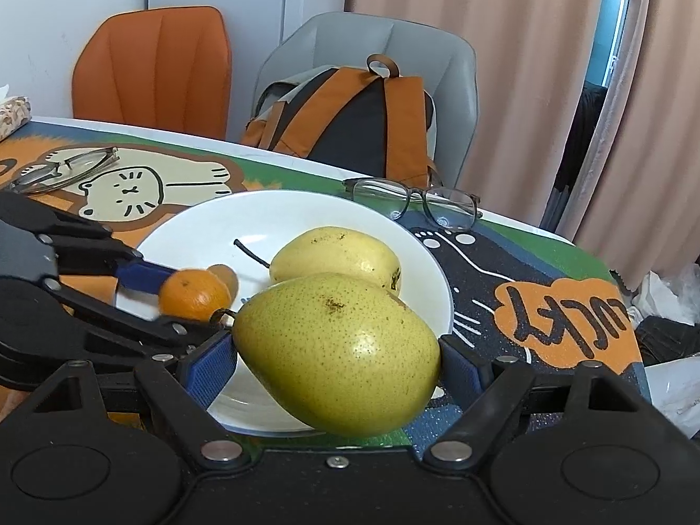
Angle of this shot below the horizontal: 39°
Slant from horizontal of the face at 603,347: 0°
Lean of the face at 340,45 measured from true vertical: 35°
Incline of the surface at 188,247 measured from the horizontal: 43°
